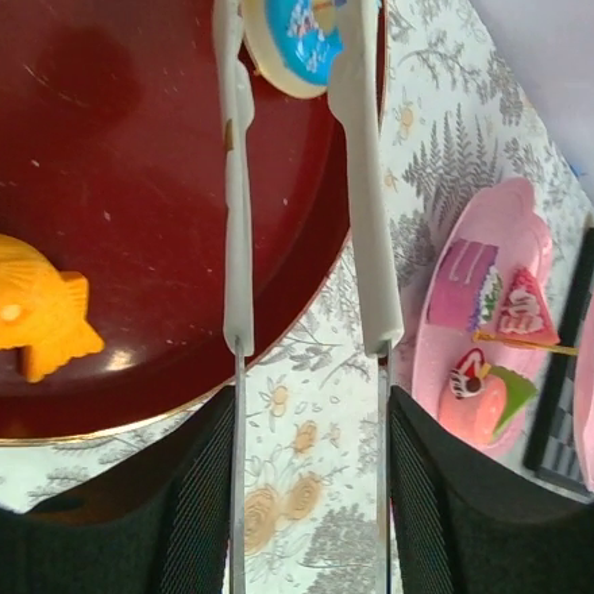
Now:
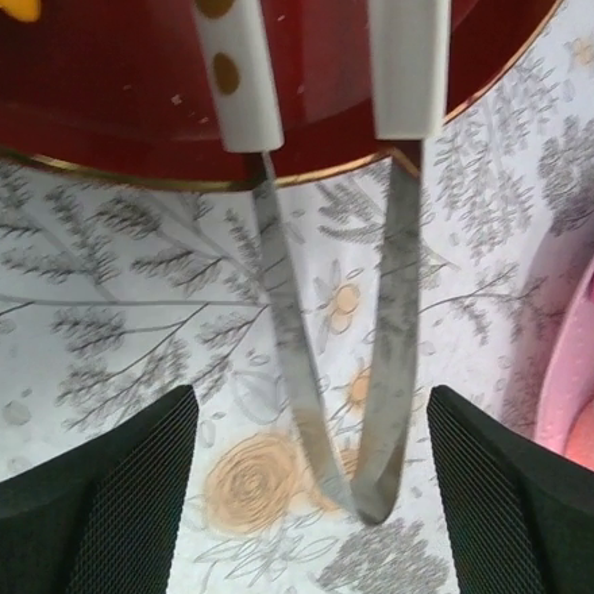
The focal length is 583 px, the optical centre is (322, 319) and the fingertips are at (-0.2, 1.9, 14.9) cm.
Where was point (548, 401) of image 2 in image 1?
[418, 394]
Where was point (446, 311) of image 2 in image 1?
[340, 372]
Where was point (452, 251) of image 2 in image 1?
[335, 336]
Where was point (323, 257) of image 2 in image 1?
[261, 377]
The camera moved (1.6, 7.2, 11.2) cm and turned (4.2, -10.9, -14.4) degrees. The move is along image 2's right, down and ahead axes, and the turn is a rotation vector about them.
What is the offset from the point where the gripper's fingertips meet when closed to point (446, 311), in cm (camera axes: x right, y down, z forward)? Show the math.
In image 1: (340, 372)
Lens distortion: small
Without the rotation = (340, 372) rotated by (-4.2, 10.9, 14.4) degrees = (433, 434)
Parallax in y = 434 - 311 = 123 px
Pixels from centre = 434 - 319 = 115 px
Depth = (focal length · move down - pixels from centre · move ahead) / parallax = (583 · 7.2 - 115 · 11.2) / 123 = (4197.6 - 1288) / 123 = 2909.6 / 123 = 23.7 cm
Right of the camera = (x - centre x) · depth / focal length = (446 - 322) · 23.7 / 583 = 5.0 cm
Down from the camera = (y - centre y) · depth / focal length = (311 - 319) · 23.7 / 583 = -0.3 cm
From the fingertips = (right, down, depth) - fingertips = (5.0, -0.3, 23.7) - (-0.2, 1.9, 14.9) = (5.2, -2.2, 8.8) cm
If I closed now, would that point be between the fingertips? no
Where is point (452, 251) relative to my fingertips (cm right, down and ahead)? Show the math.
In image 1: (335, 336)
Lens distortion: small
Without the rotation = (335, 336) rotated by (-4.2, 10.9, 14.4) degrees = (437, 396)
Parallax in y = 396 - 251 = 145 px
Pixels from centre = 396 - 319 = 77 px
Depth = (focal length · move down - pixels from centre · move ahead) / parallax = (583 · 7.2 - 77 · 11.2) / 145 = (4197.6 - 862.4) / 145 = 3335.2 / 145 = 23.0 cm
Right of the camera = (x - centre x) · depth / focal length = (452 - 322) · 23.0 / 583 = 5.1 cm
Down from the camera = (y - centre y) · depth / focal length = (251 - 319) · 23.0 / 583 = -2.7 cm
From the fingertips = (right, down, depth) - fingertips = (5.1, -2.7, 23.0) - (-0.2, 1.9, 14.9) = (5.3, -4.6, 8.1) cm
If I closed now, would that point be between the fingertips? no
